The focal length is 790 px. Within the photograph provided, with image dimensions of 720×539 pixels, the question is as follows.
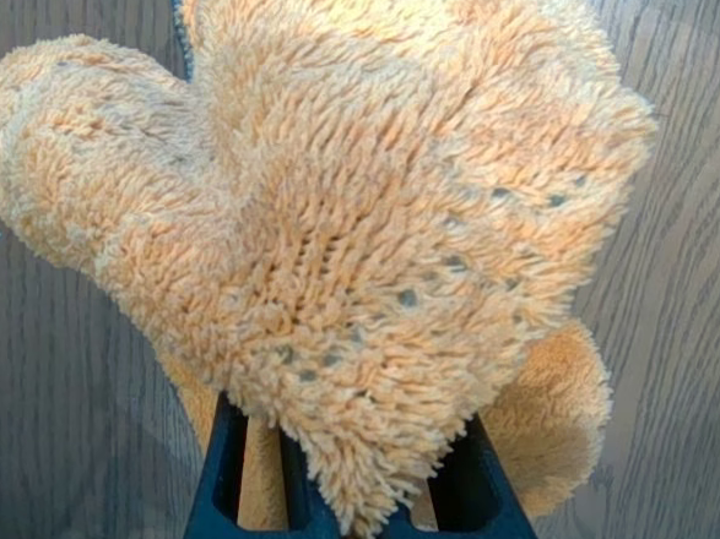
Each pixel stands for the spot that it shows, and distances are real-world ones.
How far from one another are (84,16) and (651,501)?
42.1cm

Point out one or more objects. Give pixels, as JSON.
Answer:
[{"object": "cloth", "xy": [324, 223]}]

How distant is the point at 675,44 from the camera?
0.397 metres

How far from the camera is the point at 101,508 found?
0.472 metres

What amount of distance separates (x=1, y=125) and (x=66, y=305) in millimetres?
305

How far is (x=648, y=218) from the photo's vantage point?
42.8cm

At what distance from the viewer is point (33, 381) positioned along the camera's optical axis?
437mm

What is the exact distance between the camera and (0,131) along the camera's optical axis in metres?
0.136

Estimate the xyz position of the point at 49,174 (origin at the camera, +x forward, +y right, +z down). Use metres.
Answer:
(0.125, -0.050, -0.015)

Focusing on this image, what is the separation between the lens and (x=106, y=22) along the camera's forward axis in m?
0.368

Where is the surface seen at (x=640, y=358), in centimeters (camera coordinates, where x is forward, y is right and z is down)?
(45.9, 15.3, 5.0)

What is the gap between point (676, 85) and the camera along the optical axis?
0.404 metres

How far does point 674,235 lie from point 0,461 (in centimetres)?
40.2

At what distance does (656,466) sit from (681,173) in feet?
0.583

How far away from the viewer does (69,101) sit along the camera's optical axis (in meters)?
0.130
